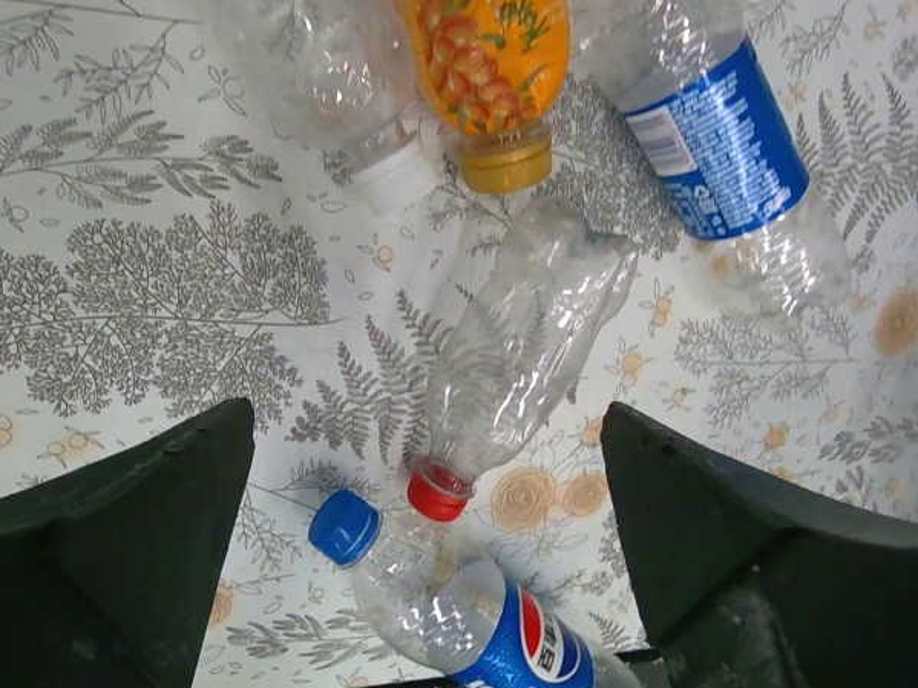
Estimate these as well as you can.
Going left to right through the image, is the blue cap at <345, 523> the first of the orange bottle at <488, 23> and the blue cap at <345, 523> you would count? Yes
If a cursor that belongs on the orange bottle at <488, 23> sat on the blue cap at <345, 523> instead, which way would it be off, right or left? Left
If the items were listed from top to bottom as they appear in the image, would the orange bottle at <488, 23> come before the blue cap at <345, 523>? Yes
